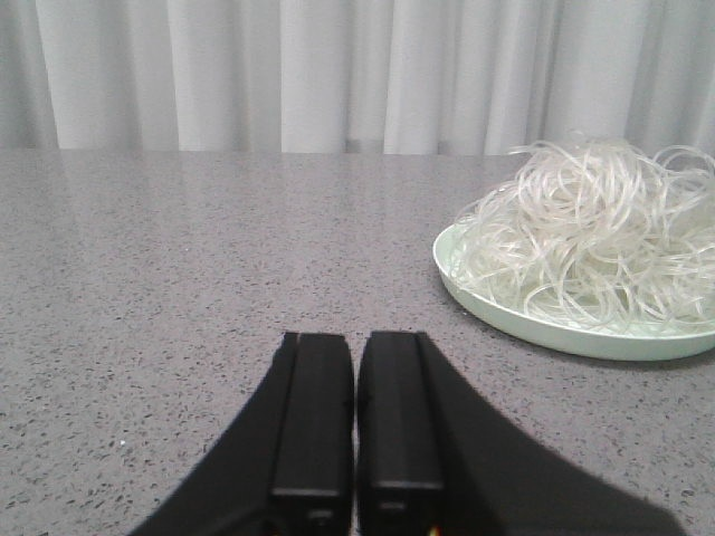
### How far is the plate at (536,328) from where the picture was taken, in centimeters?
approx. 27.9 centimeters

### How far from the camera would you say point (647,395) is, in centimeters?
approx. 25.4 centimeters

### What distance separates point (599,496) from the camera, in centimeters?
approx. 6.4 centimeters

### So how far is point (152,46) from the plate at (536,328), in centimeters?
approx. 61.3 centimeters

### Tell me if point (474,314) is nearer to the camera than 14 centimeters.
no

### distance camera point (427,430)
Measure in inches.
approx. 3.4 inches

